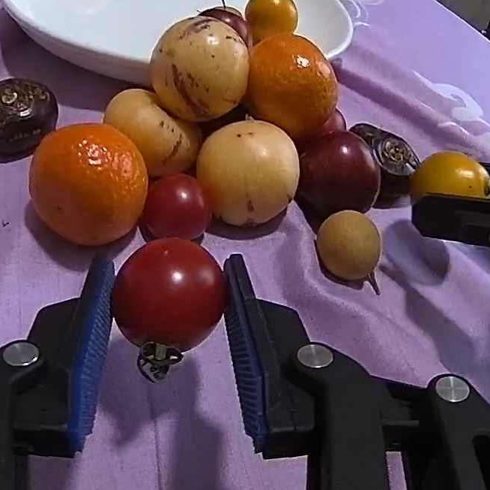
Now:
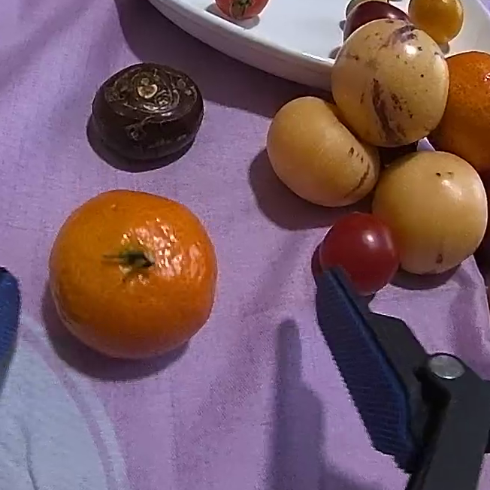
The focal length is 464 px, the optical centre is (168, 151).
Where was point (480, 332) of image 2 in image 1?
[303, 270]
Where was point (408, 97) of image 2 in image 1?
[202, 74]
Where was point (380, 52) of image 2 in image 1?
[177, 42]
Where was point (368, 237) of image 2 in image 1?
[181, 193]
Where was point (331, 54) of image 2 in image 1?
hidden
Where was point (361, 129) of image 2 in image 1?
[173, 108]
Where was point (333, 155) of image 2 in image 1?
[144, 128]
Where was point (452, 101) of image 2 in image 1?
[254, 75]
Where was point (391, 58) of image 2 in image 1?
[185, 45]
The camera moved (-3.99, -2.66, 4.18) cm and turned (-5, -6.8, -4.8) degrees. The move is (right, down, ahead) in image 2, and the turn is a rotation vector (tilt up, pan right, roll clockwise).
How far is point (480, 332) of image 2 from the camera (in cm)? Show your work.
Same point in image 1: (303, 270)
Lens distortion: too large to triangulate
Depth ~ 12.9 cm
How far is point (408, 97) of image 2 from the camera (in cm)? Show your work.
Same point in image 1: (202, 74)
Lens distortion: too large to triangulate
Depth ~ 13.6 cm
